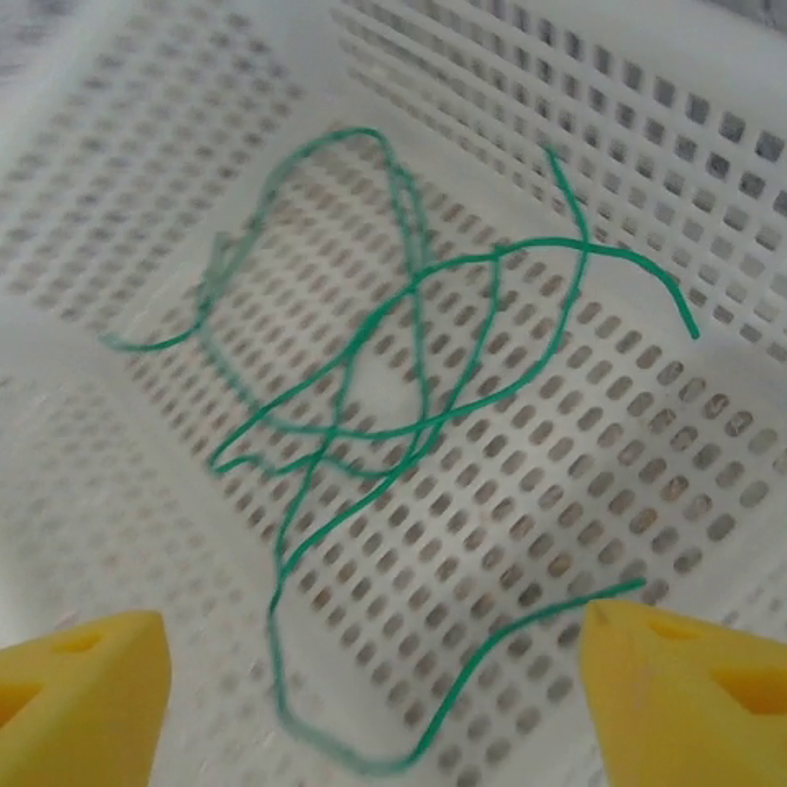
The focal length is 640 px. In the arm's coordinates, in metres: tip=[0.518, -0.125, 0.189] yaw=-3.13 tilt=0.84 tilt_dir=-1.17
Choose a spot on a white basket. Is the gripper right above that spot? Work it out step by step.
White basket: at (709, 466)
Spot straight below the gripper: (542, 615)
Gap right in the picture ~ 0.063 m
Gap up in the picture ~ 0.048 m
Picture right, in the arm's axes = (cos(yaw), sin(yaw)) = (cos(-3.13), sin(-3.13)) = (-1.000, -0.012)
Picture up, in the arm's axes = (-sin(yaw), cos(yaw)) = (0.012, -1.000)
Move = gap right * picture right + gap up * picture up = 0.063 * (-1.000, -0.012) + 0.048 * (0.012, -1.000) = (-0.062, -0.049) m
Goal = tip + move = (0.518, -0.125) + (-0.062, -0.049) = (0.456, -0.174) m
Distance to move = sqrt((-0.062)**2 + (-0.049)**2) = 0.079 m
Lined up (within 0.02 m)? 0.079 >= 0.02, so no
